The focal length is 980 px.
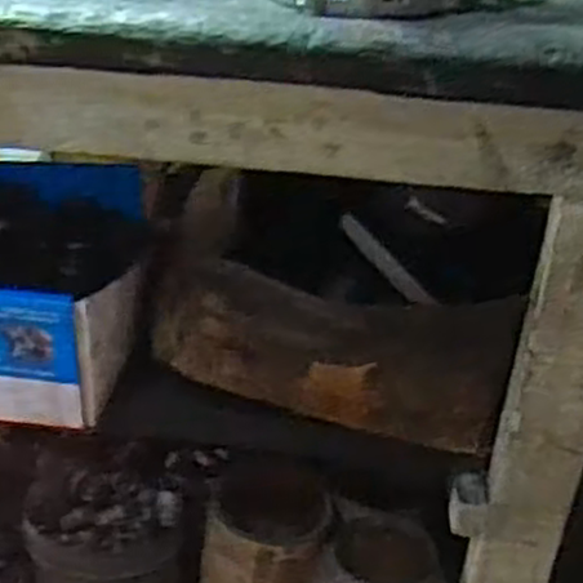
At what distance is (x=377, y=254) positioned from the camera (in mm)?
916

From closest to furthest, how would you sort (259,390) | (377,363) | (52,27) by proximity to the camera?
(52,27) < (377,363) < (259,390)

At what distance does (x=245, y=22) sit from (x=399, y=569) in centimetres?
57.9

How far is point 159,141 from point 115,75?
55mm

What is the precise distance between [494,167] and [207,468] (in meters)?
0.509

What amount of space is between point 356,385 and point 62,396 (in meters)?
0.274

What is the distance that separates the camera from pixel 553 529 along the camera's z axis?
85.1 cm

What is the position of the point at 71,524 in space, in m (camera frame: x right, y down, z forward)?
(-0.226, 0.239, 0.978)

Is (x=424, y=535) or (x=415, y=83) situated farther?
(x=424, y=535)

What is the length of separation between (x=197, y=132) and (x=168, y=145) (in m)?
0.027

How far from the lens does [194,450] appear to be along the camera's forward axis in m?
1.056

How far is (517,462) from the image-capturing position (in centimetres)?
81.9

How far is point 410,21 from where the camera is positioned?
0.674m

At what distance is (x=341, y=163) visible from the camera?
2.347ft

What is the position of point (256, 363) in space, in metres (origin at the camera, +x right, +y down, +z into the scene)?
(-0.031, 0.063, 0.851)

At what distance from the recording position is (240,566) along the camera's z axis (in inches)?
39.01

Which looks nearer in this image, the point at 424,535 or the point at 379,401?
the point at 379,401

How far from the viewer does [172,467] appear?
1.049 metres

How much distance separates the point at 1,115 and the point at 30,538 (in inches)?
17.23

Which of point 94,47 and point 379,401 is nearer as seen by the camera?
point 94,47

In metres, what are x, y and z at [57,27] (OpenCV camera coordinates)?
(-0.158, -0.177, 0.667)

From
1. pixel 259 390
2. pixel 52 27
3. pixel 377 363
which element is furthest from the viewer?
pixel 259 390

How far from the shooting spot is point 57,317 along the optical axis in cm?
84.0
